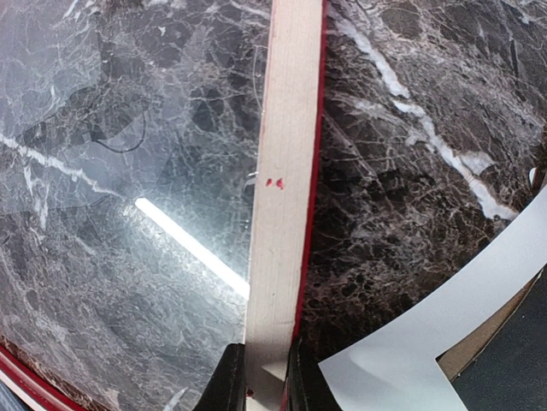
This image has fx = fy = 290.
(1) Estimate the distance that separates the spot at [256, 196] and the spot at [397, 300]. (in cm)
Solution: 6.4
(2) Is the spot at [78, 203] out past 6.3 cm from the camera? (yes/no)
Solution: Yes.
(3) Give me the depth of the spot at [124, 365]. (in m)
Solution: 0.131
